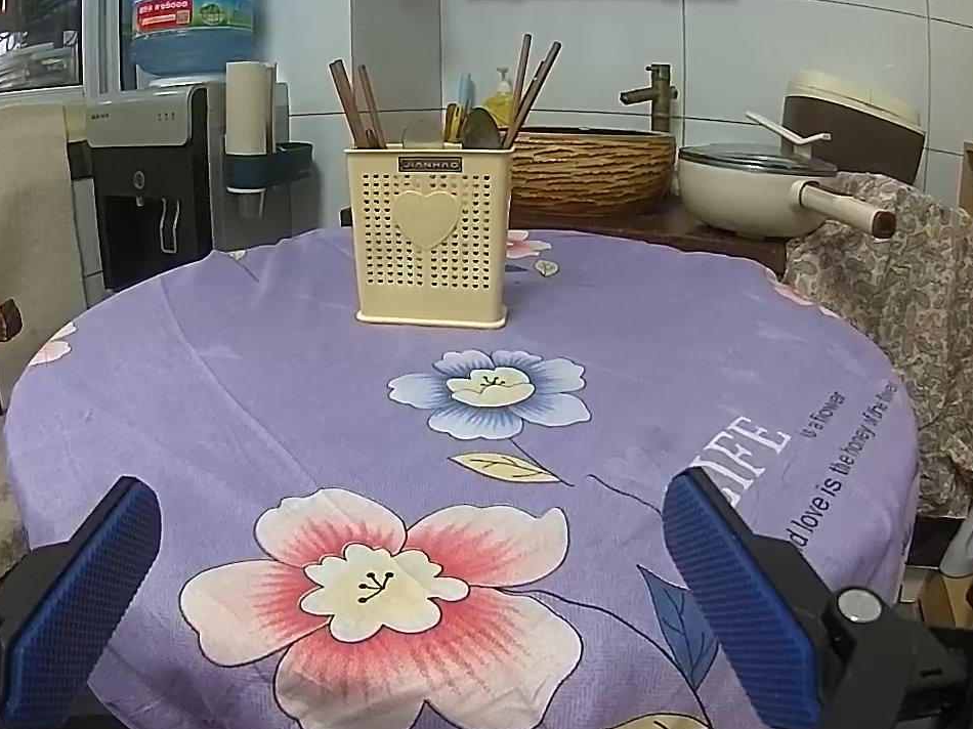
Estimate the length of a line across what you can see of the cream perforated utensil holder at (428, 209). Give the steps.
True size ≈ 13.0 cm
Opposite edges: (354, 233), (505, 238)
Apparent size = √((505 − 354)² + (238 − 233)²) = 151 px
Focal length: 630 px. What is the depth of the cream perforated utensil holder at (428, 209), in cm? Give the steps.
Depth = focal length × true size / apparent size = 630 × 13.0 / 151 = 54.2 cm
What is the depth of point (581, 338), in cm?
50.6
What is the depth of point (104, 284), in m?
1.230
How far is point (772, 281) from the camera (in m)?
0.609
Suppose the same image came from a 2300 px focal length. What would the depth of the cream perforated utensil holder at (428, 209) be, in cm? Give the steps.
Depth = focal length × true size / apparent size = 2300 × 13.0 / 151 = 198.0 cm
